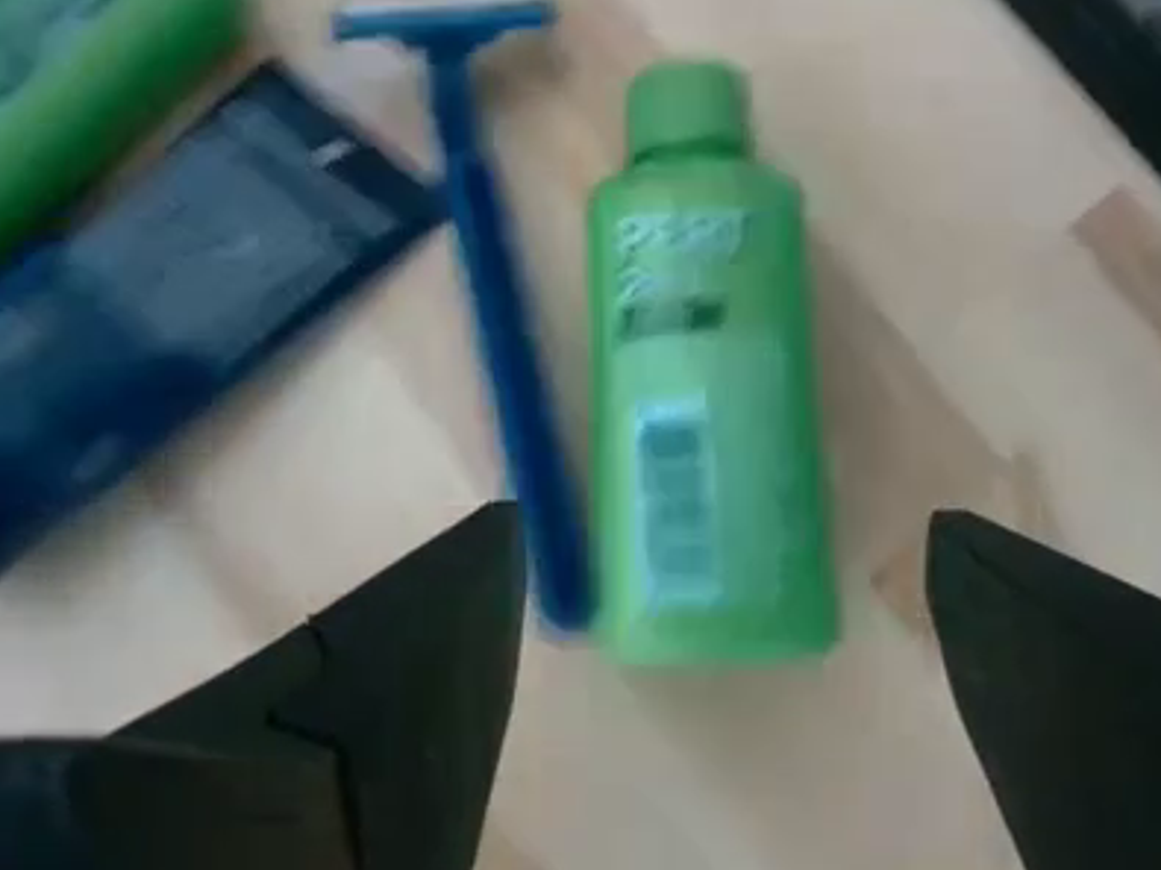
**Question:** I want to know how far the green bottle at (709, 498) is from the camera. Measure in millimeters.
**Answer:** The green bottle at (709, 498) sits about 137 millimeters away.

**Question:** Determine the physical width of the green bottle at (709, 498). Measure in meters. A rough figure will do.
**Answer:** That'd be about 0.03 meters.

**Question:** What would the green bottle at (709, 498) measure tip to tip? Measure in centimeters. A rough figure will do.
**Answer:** Around 10 centimeters long.

